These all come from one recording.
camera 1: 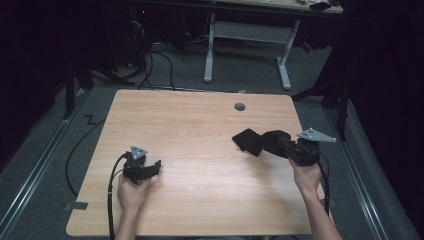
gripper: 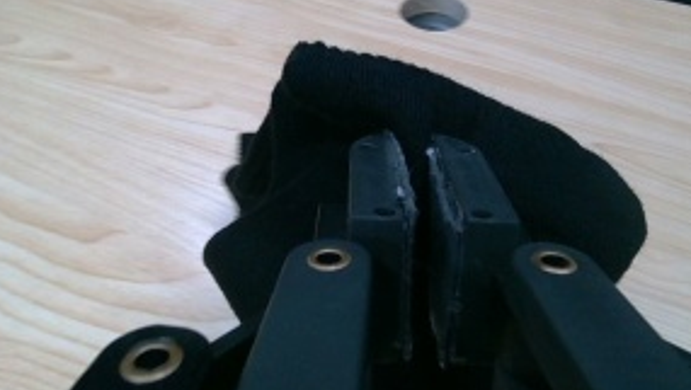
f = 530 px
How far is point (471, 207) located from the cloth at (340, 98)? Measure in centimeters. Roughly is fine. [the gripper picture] 6 centimeters
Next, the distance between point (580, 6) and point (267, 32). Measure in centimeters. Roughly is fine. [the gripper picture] 23 centimeters
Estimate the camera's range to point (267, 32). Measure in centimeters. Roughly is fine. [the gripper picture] 37 centimeters
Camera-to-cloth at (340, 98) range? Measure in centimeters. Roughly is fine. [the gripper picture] 13 centimeters
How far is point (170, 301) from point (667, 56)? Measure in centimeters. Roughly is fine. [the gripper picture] 33 centimeters
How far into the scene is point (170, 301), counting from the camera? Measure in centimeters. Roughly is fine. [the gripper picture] 24 centimeters
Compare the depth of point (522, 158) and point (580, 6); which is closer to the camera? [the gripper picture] point (522, 158)
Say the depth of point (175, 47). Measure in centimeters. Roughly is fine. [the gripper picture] 36 centimeters
